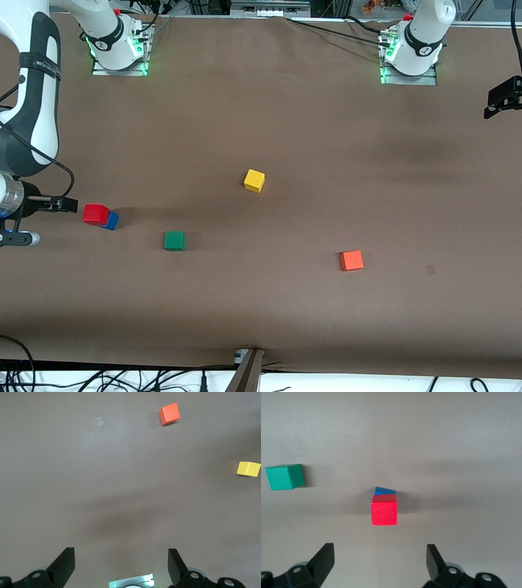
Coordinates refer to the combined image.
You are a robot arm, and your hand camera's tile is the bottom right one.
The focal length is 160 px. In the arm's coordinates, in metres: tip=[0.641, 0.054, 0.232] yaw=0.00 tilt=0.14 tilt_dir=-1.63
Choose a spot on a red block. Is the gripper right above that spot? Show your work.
Red block: at (383, 509)
Going straight down, the gripper lands at: (386, 504)
Error right in the picture ~ -0.006 m
Error up in the picture ~ -0.012 m
Picture right, in the arm's axes = (cos(yaw), sin(yaw)) = (cos(0.00), sin(0.00)) = (1.000, 0.000)
Picture up, in the arm's axes = (-sin(yaw), cos(yaw)) = (0.000, 1.000)
Move = error right * picture right + error up * picture up = -0.006 * (1.000, 0.000) + (-0.012) * (0.000, 1.000) = (-0.006, -0.012) m
Goal = tip + move = (0.641, 0.054) + (-0.006, -0.012) = (0.635, 0.042) m
Distance to move = sqrt((-0.006)**2 + (-0.012)**2) = 0.013 m
Lined up (within 0.02 m)? 0.013 < 0.02, so yes
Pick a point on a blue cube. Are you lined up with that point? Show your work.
Blue cube: at (383, 490)
Going straight down, the gripper lands at: (386, 504)
Error right in the picture ~ -0.009 m
Error up in the picture ~ 0.007 m
Picture right, in the arm's axes = (cos(yaw), sin(yaw)) = (cos(0.00), sin(0.00)) = (1.000, 0.000)
Picture up, in the arm's axes = (-sin(yaw), cos(yaw)) = (0.000, 1.000)
Move = error right * picture right + error up * picture up = -0.009 * (1.000, 0.000) + 0.007 * (0.000, 1.000) = (-0.009, 0.007) m
Goal = tip + move = (0.641, 0.054) + (-0.009, 0.007) = (0.632, 0.061) m
Distance to move = sqrt((-0.009)**2 + 0.007**2) = 0.011 m
Lined up (within 0.02 m)? 0.011 < 0.02, so yes
